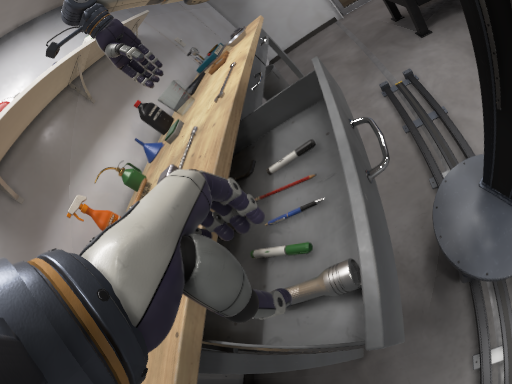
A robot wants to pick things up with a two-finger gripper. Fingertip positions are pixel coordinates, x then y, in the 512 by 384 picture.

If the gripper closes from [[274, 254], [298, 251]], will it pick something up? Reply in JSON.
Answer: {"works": false, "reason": "too_narrow"}

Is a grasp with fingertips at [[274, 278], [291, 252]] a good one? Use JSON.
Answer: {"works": false, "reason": "finger_hits_object"}

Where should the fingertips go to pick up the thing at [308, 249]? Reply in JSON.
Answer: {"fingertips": [[279, 262], [282, 243]]}

